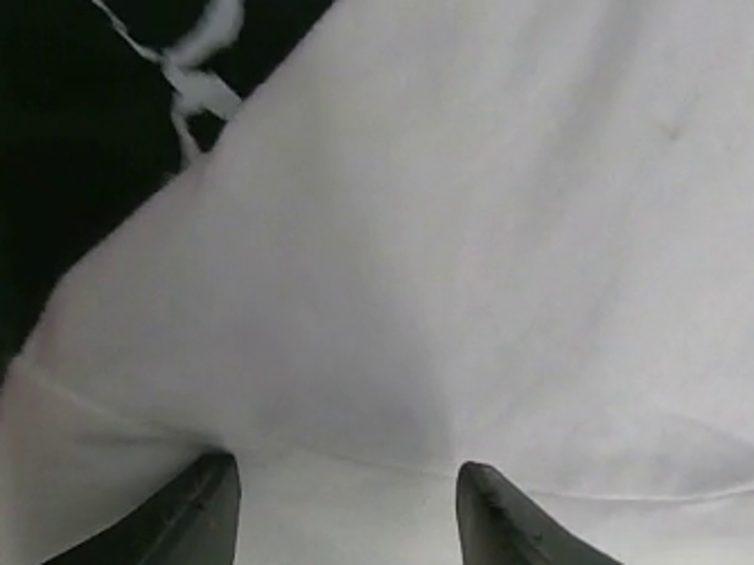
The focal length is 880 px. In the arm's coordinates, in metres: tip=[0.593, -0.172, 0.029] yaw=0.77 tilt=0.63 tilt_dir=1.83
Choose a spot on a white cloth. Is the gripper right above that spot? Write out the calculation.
White cloth: at (653, 197)
Where the gripper would land: (327, 457)
Error right in the image ~ 0.063 m
Error up in the image ~ 0.043 m
Image right, in the arm's axes = (cos(yaw), sin(yaw)) = (cos(0.77), sin(0.77)) = (0.718, 0.696)
Image up, in the arm's axes = (-sin(yaw), cos(yaw)) = (-0.696, 0.718)
Move = error right * image right + error up * image up = 0.063 * (0.718, 0.696) + 0.043 * (-0.696, 0.718) = (0.015, 0.075) m
New position = tip + move = (0.593, -0.172) + (0.015, 0.075) = (0.608, -0.097) m
Length of the move = sqrt(0.015**2 + 0.075**2) = 0.076 m
Lined up (within 0.02 m)? 0.076 >= 0.02, so no
